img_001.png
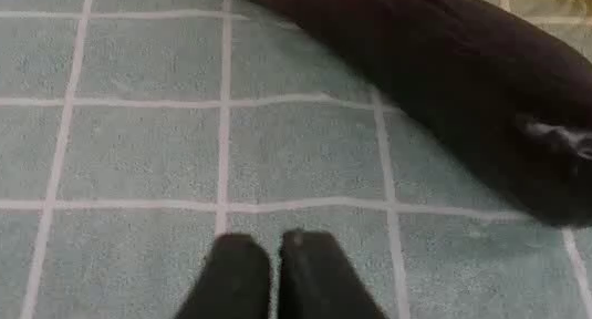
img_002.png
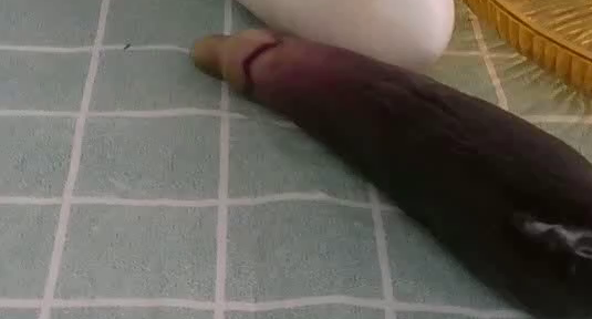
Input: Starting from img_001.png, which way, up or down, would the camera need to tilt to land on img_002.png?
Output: up
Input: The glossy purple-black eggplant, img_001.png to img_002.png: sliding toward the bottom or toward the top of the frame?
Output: toward the bottom
